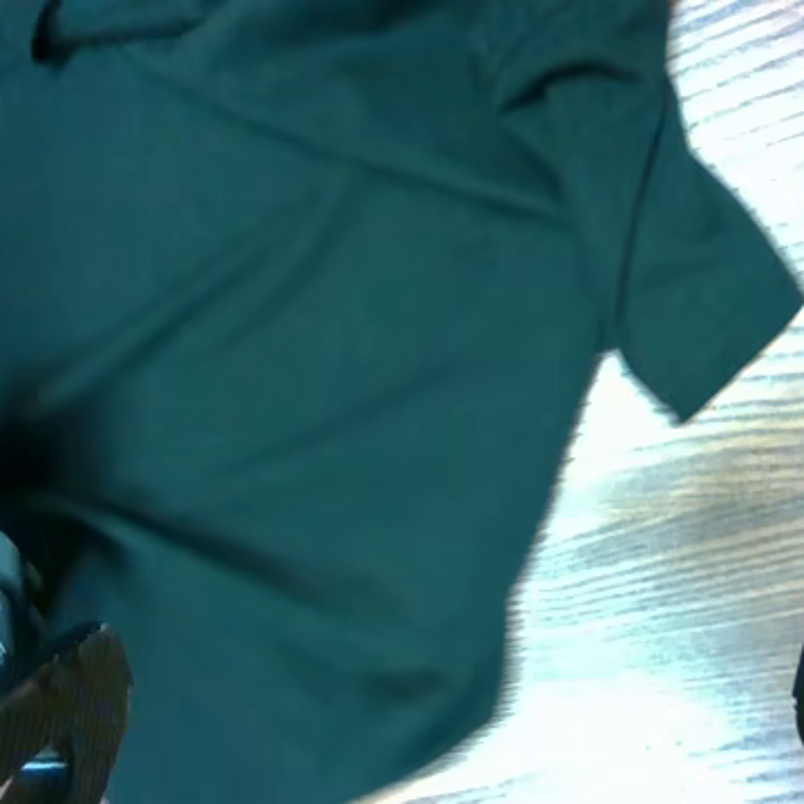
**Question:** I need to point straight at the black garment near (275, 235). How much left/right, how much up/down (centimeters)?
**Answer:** left by 8.6 centimetres, up by 0.2 centimetres

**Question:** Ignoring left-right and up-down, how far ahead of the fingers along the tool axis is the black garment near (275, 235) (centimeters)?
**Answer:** around 26.0 centimetres

